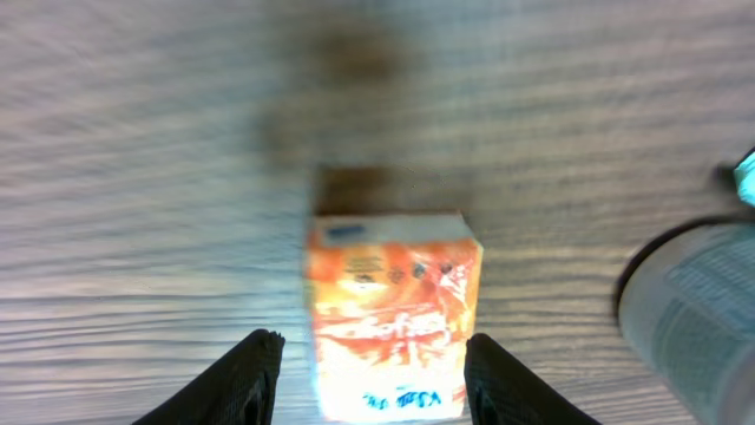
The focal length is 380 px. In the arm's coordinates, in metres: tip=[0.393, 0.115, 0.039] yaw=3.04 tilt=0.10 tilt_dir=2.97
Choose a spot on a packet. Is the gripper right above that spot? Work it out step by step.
Packet: pixel (392, 272)
Spot straight below the gripper: (367, 305)
Offset right in the image ≈ 0.008 m
Offset up in the image ≈ 0.009 m
Image right, in the arm's axes = (cos(yaw), sin(yaw)) = (cos(3.04), sin(3.04)) = (-0.995, 0.101)
Image up, in the arm's axes = (-sin(yaw), cos(yaw)) = (-0.101, -0.995)
Move = offset right * image right + offset up * image up = 0.008 * (-0.995, 0.101) + 0.009 * (-0.101, -0.995) = (-0.009, -0.008) m
Target = tip + move = (0.393, 0.115) + (-0.009, -0.008) = (0.384, 0.107) m
Length of the move = sqrt((-0.009)^2 + (-0.008)^2) = 0.012 m
Lined up (within 0.02 m)? 0.012 < 0.02, so yes
